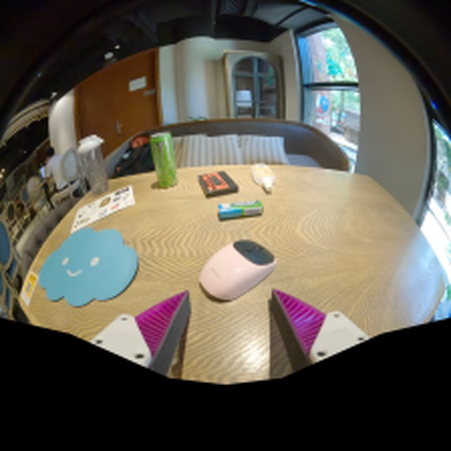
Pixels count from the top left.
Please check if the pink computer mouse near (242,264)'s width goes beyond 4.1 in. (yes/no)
No.
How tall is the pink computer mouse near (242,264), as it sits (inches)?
1.2
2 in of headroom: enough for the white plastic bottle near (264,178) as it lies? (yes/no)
Yes.
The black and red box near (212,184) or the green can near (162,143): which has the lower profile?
black and red box
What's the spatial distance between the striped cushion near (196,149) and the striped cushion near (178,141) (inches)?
9.7
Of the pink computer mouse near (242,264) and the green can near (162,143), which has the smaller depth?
pink computer mouse
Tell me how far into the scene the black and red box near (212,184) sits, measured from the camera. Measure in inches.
17.0
